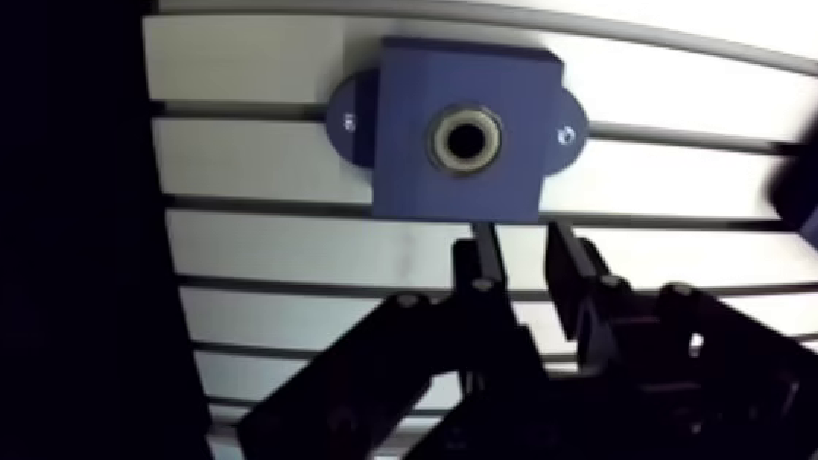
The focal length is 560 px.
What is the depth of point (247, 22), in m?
0.23
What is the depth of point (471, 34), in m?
0.24
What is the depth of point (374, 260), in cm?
28.9
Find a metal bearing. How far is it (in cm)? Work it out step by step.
Location: (466, 129)
Edge pixels: (428, 140), (500, 140)
Size in pixels = 500 − 428 = 72 px
True size ≈ 3.0 cm
Depth = focal length × true size ÷ size in pixels = 560 × 3.0 ÷ 72 = 23.3 cm
